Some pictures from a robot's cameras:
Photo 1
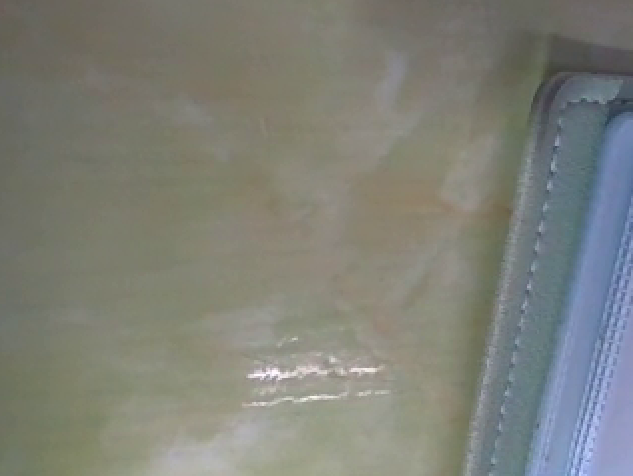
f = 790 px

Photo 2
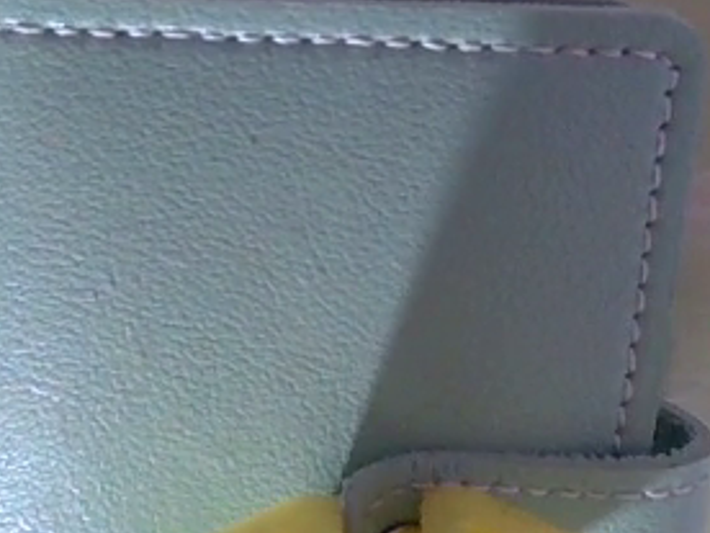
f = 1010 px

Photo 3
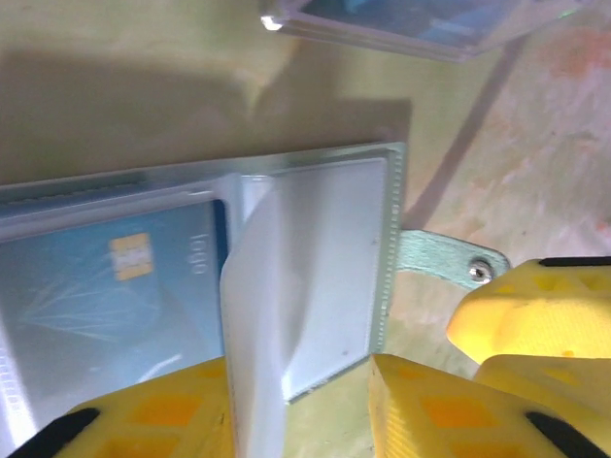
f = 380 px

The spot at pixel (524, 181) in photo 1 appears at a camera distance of 0.110 metres.
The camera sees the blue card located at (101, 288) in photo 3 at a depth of 0.089 metres.
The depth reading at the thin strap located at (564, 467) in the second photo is 0.093 metres.
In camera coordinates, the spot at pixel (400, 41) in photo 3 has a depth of 0.142 metres.
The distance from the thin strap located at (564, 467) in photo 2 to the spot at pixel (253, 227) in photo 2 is 0.035 metres.
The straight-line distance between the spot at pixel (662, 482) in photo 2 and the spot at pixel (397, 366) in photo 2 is 0.027 metres.
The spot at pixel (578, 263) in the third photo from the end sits 0.113 metres from the camera.
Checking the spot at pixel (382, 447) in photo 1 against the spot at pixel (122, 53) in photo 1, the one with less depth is the spot at pixel (122, 53) in photo 1.
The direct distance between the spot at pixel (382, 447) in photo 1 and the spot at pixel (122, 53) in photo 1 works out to 0.069 metres.
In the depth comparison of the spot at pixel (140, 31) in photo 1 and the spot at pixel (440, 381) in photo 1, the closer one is the spot at pixel (140, 31) in photo 1.
